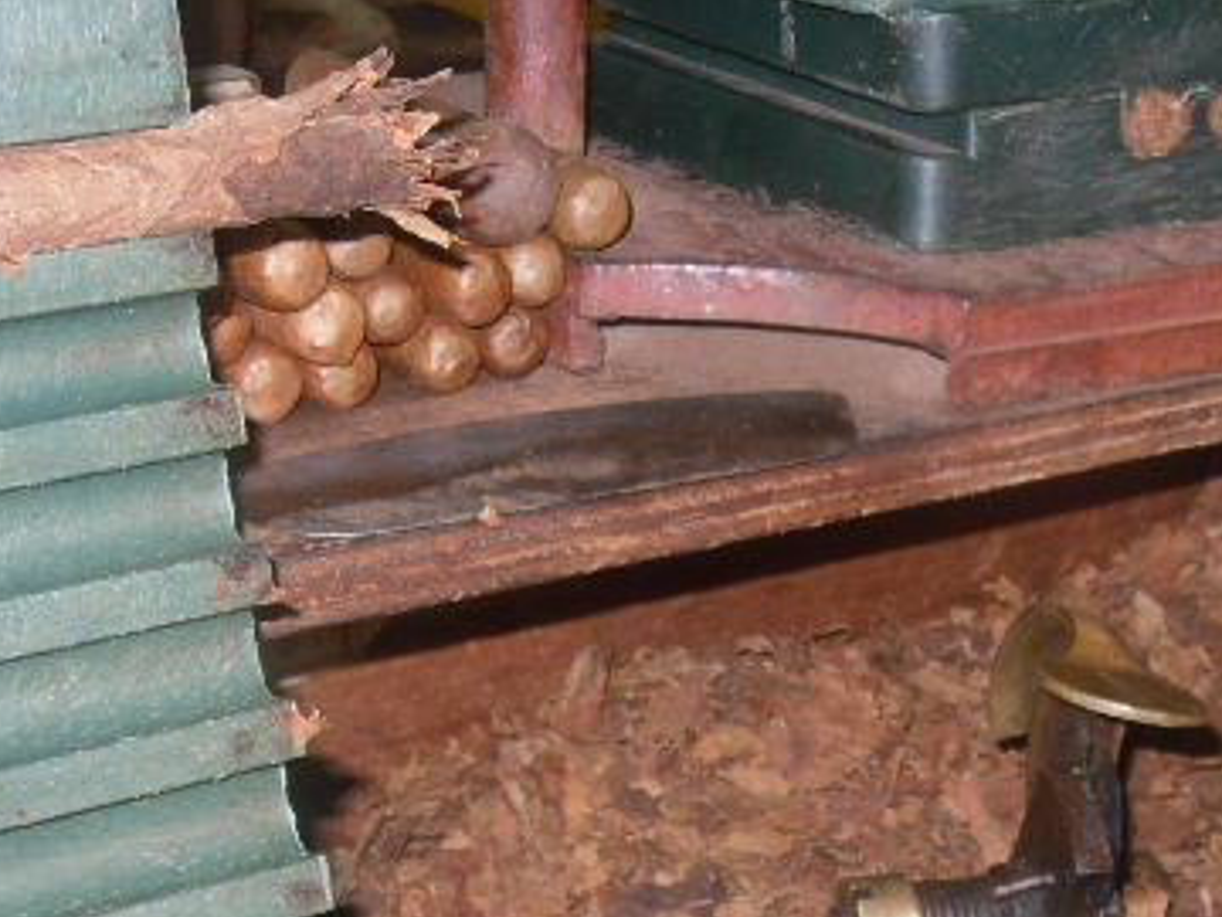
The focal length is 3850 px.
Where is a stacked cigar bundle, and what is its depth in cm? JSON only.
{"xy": [412, 286], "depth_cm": 71.8}
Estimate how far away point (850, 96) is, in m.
0.777
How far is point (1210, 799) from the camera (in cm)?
90.5
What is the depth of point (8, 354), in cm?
54.6
